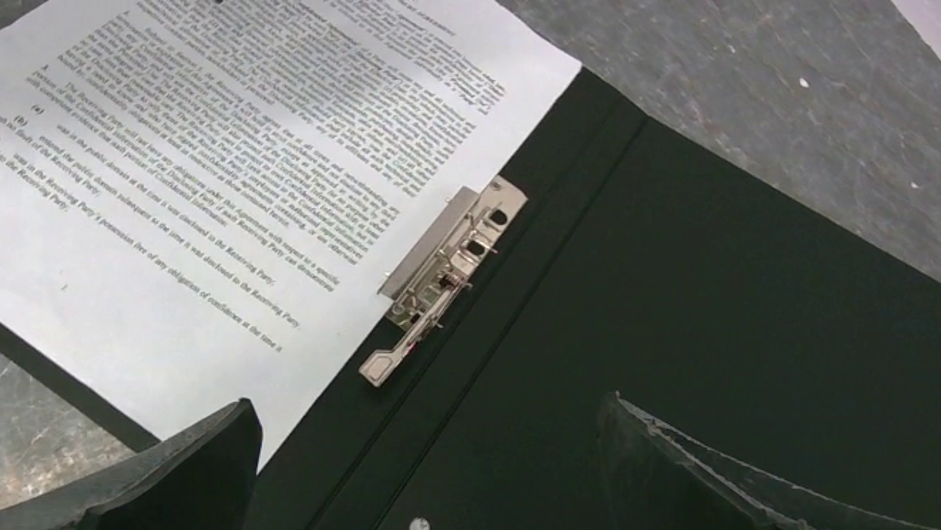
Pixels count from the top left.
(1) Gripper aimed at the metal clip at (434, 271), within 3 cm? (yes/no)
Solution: No.
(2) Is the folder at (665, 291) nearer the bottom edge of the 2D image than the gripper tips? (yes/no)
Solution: No.
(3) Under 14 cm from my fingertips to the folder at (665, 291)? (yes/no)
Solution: No.
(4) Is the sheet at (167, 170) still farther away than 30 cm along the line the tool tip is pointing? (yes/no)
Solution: No.
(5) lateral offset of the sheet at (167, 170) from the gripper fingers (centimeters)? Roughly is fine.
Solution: For the sheet at (167, 170): 11 cm to the left.
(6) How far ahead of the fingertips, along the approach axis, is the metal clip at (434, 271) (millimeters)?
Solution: About 117 mm, forward only.
